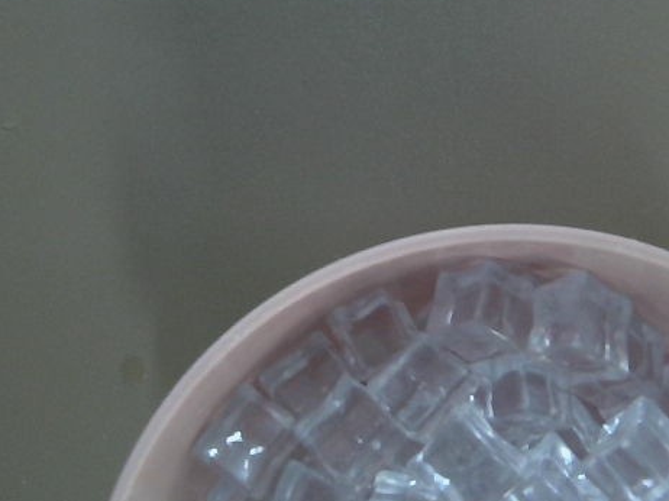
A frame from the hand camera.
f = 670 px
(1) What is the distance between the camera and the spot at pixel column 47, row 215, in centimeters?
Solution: Roughly 26.3 centimeters.
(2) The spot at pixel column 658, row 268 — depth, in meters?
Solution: Roughly 0.152 meters.
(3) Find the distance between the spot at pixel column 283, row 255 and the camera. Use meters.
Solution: Roughly 0.256 meters.
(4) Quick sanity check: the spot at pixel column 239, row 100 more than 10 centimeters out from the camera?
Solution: Yes.
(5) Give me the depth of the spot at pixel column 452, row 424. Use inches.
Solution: Roughly 7.6 inches.
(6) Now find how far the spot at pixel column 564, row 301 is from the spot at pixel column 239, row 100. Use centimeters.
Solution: Roughly 14.1 centimeters.
